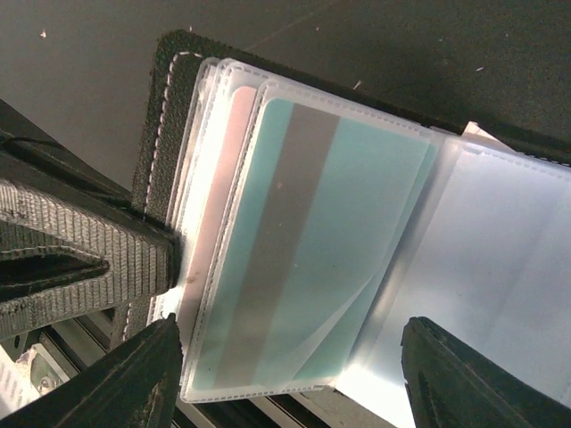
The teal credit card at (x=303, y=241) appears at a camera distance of 0.10 meters.
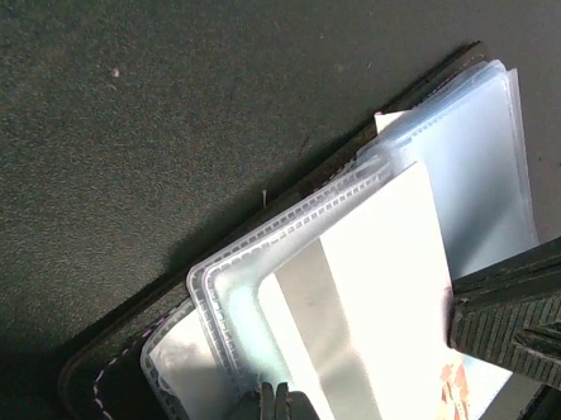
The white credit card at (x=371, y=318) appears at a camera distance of 0.11 meters.
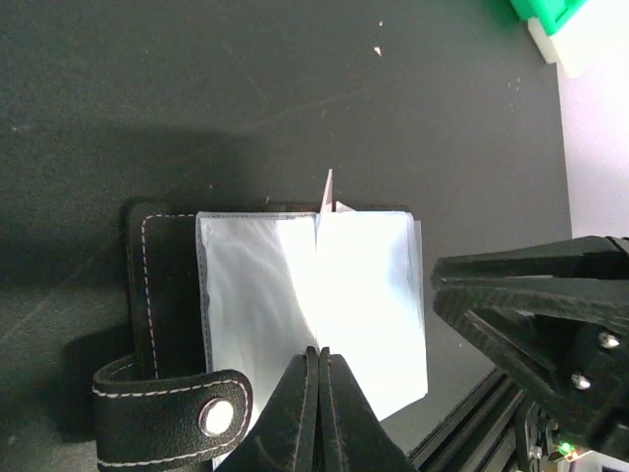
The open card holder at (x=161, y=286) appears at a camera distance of 0.11 meters.
